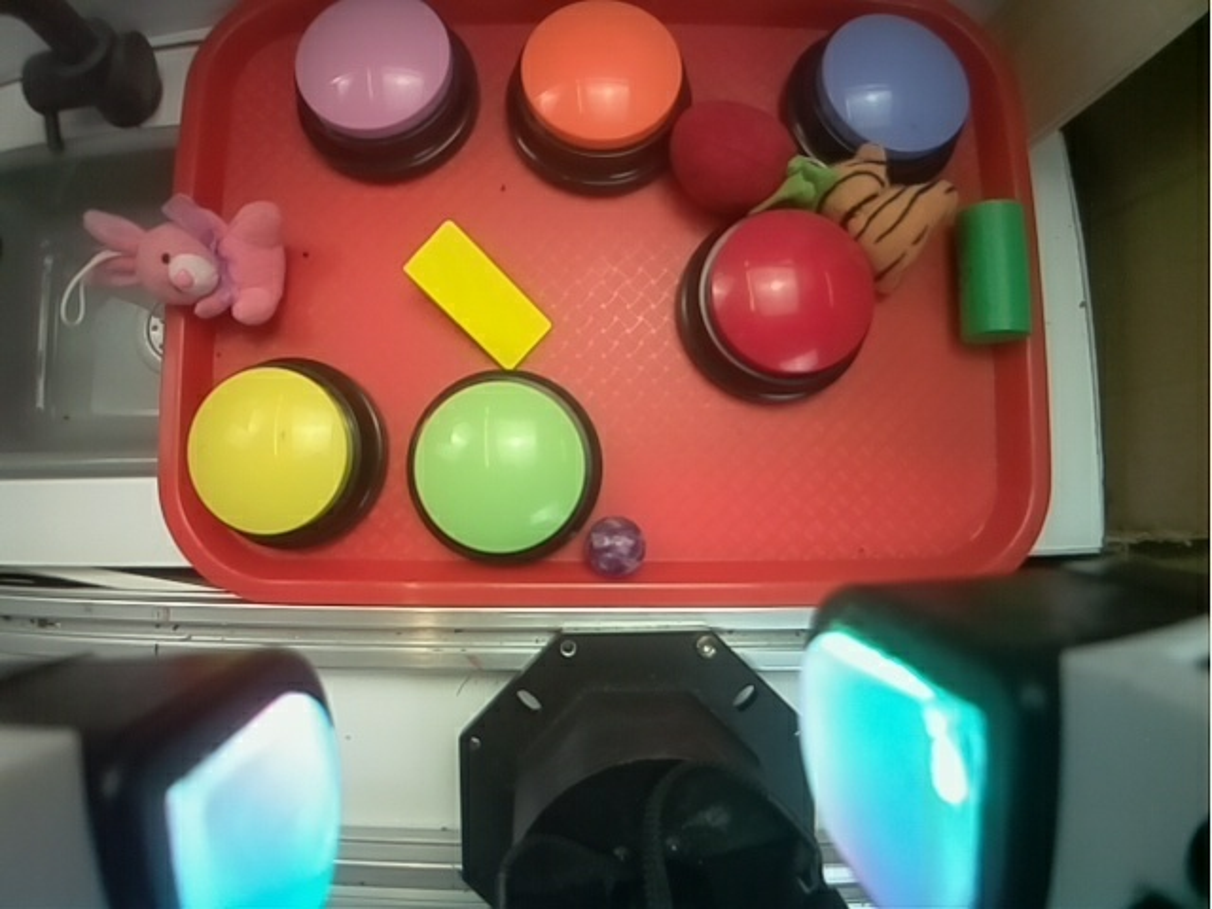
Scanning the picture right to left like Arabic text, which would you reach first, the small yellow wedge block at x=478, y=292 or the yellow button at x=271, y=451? The small yellow wedge block
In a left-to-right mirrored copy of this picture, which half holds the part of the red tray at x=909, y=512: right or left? Left
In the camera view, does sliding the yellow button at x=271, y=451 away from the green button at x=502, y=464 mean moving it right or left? Left
